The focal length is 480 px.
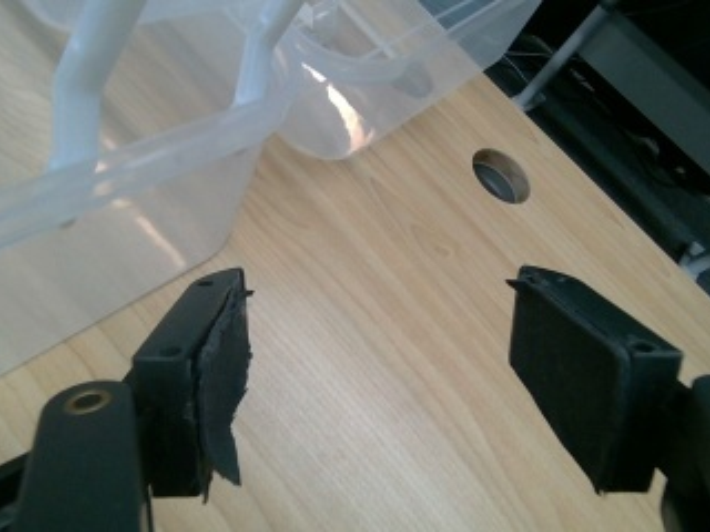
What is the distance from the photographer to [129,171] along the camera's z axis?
0.432 ft

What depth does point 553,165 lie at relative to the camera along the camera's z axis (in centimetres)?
38.6

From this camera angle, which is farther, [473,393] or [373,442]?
[473,393]

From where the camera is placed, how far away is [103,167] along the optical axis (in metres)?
0.126

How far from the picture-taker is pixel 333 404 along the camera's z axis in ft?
0.722

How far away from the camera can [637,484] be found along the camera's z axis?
0.072 m

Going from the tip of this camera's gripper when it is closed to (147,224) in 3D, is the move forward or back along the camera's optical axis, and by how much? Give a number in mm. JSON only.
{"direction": "forward", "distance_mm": 53}

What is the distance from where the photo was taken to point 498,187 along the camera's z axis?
353 millimetres

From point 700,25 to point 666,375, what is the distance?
72.79 inches

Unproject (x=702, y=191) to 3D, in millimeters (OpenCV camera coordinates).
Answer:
(1291, -277, 1822)

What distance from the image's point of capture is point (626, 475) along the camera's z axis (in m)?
0.072

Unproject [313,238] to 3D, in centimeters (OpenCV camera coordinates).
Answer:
(-2.2, -1.5, 26.1)

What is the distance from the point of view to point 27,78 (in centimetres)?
23.9

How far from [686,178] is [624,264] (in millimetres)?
1797

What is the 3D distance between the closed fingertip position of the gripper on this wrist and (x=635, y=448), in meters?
0.058

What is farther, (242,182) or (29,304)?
(242,182)

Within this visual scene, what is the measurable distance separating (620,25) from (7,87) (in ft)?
5.157

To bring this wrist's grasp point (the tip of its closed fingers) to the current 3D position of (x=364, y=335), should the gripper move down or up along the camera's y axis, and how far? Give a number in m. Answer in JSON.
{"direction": "down", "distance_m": 0.029}

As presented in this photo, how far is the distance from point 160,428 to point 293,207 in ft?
0.674

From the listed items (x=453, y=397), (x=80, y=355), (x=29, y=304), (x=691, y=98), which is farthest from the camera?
(x=691, y=98)

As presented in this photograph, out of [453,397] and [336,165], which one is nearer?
[453,397]

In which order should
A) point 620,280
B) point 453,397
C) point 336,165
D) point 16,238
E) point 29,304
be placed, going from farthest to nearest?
1. point 620,280
2. point 336,165
3. point 453,397
4. point 29,304
5. point 16,238

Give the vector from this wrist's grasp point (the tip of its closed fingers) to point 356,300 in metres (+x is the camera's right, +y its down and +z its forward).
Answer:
(-0.005, 0.011, 0.139)

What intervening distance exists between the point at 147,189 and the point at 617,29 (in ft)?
5.240

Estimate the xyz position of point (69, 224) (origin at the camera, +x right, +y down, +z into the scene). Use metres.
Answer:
(-0.082, -0.012, 0.135)

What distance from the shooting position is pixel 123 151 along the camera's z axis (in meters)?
0.132

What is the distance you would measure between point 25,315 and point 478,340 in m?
0.213
